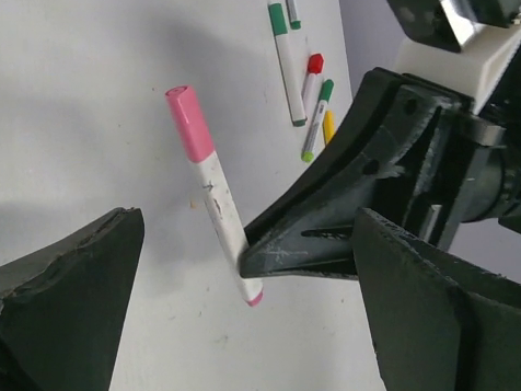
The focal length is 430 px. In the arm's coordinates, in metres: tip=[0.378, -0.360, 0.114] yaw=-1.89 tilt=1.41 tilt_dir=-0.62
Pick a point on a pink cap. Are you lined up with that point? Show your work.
Pink cap: pixel (182, 98)
Going straight down, the gripper lands at: (62, 238)
Gap right in the picture ≈ -0.010 m, after correcting for the viewing angle (in raw pixels, the point is right of the landing spot)
Gap up in the picture ≈ 0.048 m
Picture right, in the arm's axes = (cos(yaw), sin(yaw)) = (cos(-1.89), sin(-1.89)) = (-0.314, -0.949)
Picture up, in the arm's axes = (-sin(yaw), cos(yaw)) = (0.949, -0.314)
Move = gap right · picture right + gap up · picture up = -0.010 · (-0.314, -0.949) + 0.048 · (0.949, -0.314) = (0.049, -0.006) m
New position = tip + move = (0.378, -0.360) + (0.049, -0.006) = (0.427, -0.366) m
Length of the move = √(0.049² + (-0.006)²) = 0.049 m
Lined up (within 0.02 m)? 0.049 ≥ 0.02, so no
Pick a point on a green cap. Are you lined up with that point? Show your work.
Green cap: pixel (277, 15)
Going straight down, the gripper lands at: (62, 238)
Gap right in the picture ≈ 0.184 m
Gap up in the picture ≈ 0.245 m
Picture right, in the arm's axes = (cos(yaw), sin(yaw)) = (cos(-1.89), sin(-1.89)) = (-0.314, -0.949)
Picture up, in the arm's axes = (-sin(yaw), cos(yaw)) = (0.949, -0.314)
Move = gap right · picture right + gap up · picture up = 0.184 · (-0.314, -0.949) + 0.245 · (0.949, -0.314) = (0.175, -0.252) m
New position = tip + move = (0.378, -0.360) + (0.175, -0.252) = (0.553, -0.612) m
Length of the move = √(0.175² + (-0.252)²) = 0.307 m
Lined up (within 0.02 m)? 0.307 ≥ 0.02, so no
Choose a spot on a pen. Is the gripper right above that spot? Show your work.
Pen: pixel (325, 98)
Going straight down, the gripper lands at: (62, 238)
Gap right in the picture ≈ 0.309 m
Gap up in the picture ≈ 0.215 m
Picture right, in the arm's axes = (cos(yaw), sin(yaw)) = (cos(-1.89), sin(-1.89)) = (-0.314, -0.949)
Picture up, in the arm's axes = (-sin(yaw), cos(yaw)) = (0.949, -0.314)
Move = gap right · picture right + gap up · picture up = 0.309 · (-0.314, -0.949) + 0.215 · (0.949, -0.314) = (0.107, -0.361) m
New position = tip + move = (0.378, -0.360) + (0.107, -0.361) = (0.485, -0.721) m
Length of the move = √(0.107² + (-0.361)²) = 0.377 m
Lined up (within 0.02 m)? 0.377 ≥ 0.02, so no
